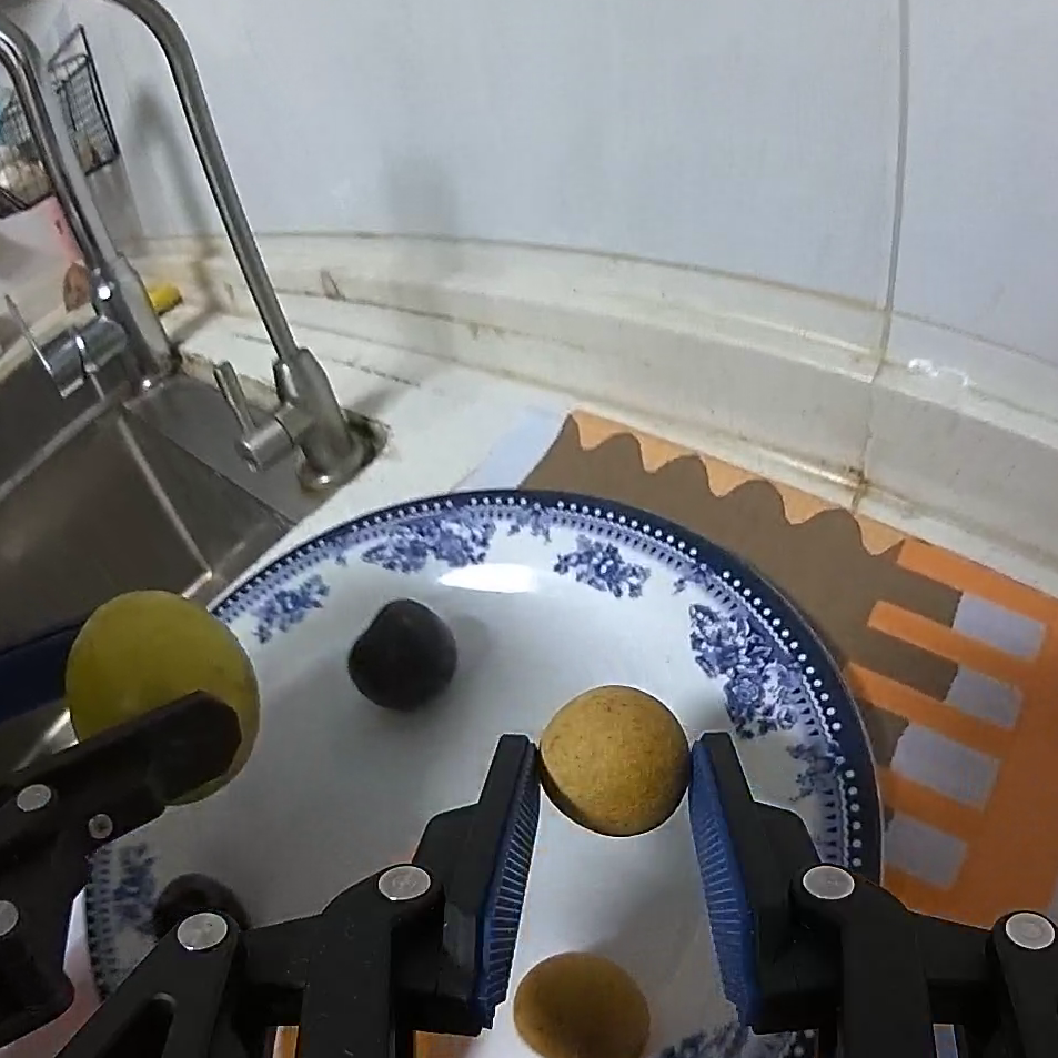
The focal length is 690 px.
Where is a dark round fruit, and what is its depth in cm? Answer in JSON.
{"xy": [402, 660], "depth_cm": 17.6}
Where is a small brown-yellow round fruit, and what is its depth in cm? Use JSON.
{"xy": [612, 749], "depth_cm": 11.2}
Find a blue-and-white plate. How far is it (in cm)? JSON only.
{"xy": [556, 594], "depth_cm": 20.4}
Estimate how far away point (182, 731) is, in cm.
11.3
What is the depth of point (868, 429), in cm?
21.8
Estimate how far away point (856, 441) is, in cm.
22.4
